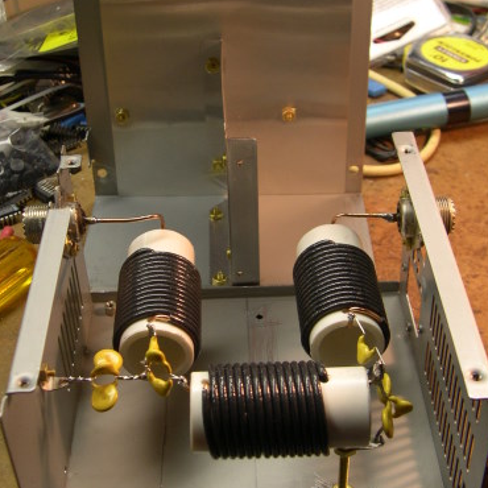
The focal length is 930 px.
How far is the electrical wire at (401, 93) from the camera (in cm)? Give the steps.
Endpoints: (379, 72), (379, 179)
Actual span ≈ 6.5 cm
Span in pixels = 179 − 72 = 107 px
Distance = focal length × actual span ÷ span in pixels = 930 × 6.5 ÷ 107 = 56.5 cm
